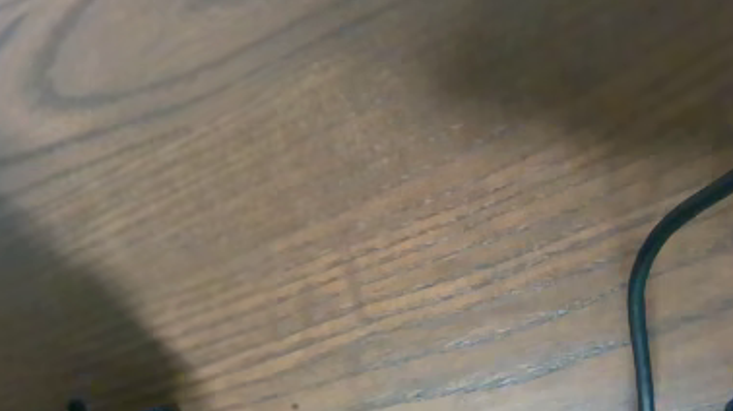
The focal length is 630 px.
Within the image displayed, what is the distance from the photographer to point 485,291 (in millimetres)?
227

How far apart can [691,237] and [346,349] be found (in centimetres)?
13.1

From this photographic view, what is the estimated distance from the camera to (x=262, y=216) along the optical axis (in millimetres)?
263

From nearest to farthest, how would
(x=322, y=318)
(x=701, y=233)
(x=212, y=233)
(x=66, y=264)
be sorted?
1. (x=701, y=233)
2. (x=322, y=318)
3. (x=212, y=233)
4. (x=66, y=264)

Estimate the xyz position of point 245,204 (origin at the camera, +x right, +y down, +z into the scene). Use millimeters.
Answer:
(-50, 0, 267)

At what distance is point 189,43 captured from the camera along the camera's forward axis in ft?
0.939

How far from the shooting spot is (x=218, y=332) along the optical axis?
265 millimetres

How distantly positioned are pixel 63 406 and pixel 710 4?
1.026ft

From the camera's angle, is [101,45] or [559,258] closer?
[559,258]

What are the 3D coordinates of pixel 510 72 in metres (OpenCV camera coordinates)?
(0.054, -0.049, 0.232)

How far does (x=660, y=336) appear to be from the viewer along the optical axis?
0.204 m

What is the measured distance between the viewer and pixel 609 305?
21.0 cm

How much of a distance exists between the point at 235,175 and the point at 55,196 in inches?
3.90

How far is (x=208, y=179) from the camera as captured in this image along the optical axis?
27.5 centimetres

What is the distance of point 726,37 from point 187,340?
23.7 cm

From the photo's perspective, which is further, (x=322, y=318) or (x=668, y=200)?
(x=322, y=318)

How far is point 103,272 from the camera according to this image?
29.0cm

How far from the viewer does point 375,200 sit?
0.246 m

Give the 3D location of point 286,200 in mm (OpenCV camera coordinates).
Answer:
(-33, -2, 260)

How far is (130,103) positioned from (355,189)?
0.393 ft

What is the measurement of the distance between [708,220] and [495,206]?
7.1 cm

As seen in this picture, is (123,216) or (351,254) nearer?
(351,254)

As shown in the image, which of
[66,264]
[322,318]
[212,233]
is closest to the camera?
[322,318]
